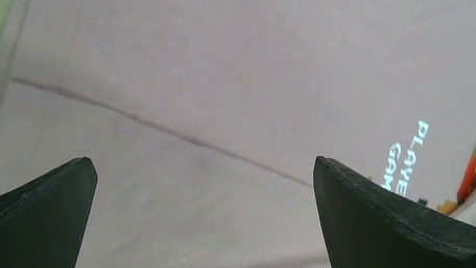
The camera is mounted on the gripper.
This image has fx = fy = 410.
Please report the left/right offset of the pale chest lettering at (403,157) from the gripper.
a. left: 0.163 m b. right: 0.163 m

b. right: 0.163 m

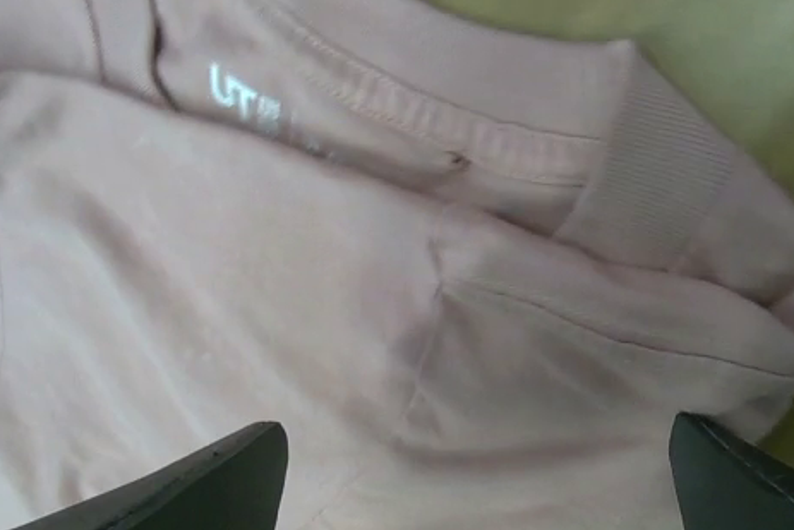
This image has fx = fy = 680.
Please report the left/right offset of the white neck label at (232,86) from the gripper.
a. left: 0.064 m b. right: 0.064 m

a. left: 0.064 m

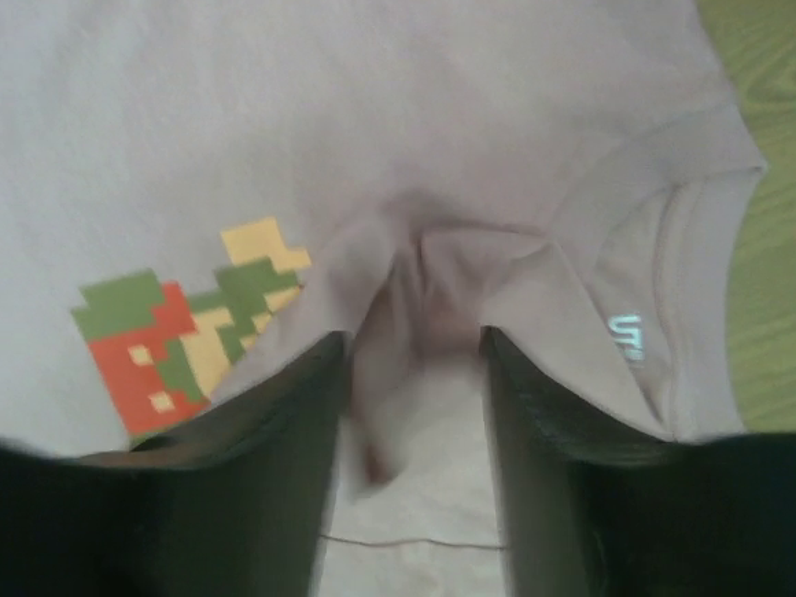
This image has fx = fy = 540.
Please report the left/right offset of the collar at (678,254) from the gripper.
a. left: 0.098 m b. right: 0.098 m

b. right: 0.098 m

